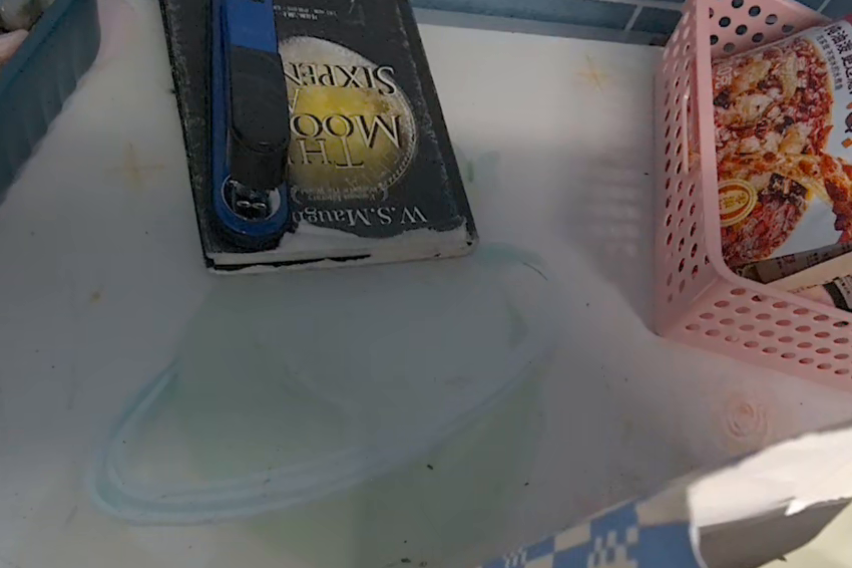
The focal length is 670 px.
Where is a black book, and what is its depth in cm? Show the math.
Pixel: (380, 205)
Edge pixels: (178, 108), (427, 66)
Size in the image = √((427 − 178)² + (108 − 66)²) = 253 px
Actual size ≈ 14.7 cm
Distance = focal length × actual size / size in the image = 670 × 14.7 / 253 = 38.9 cm
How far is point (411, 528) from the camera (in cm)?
34.0
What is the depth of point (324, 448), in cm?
33.8
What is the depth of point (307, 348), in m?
0.354
